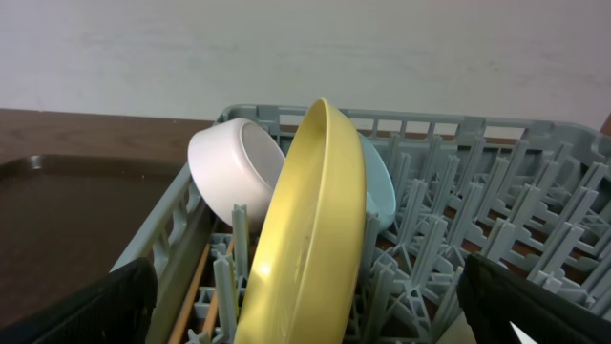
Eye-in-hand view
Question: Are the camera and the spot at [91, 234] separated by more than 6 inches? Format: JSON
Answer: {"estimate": true}

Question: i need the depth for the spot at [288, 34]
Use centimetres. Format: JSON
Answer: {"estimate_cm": 53.9}

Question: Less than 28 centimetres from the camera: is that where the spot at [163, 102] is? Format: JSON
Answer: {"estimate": false}

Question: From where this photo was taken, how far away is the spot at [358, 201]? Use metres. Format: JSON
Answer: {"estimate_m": 0.103}

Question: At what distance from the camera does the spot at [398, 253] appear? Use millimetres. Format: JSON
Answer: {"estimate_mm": 323}

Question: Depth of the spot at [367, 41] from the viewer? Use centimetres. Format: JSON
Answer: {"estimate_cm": 54.0}

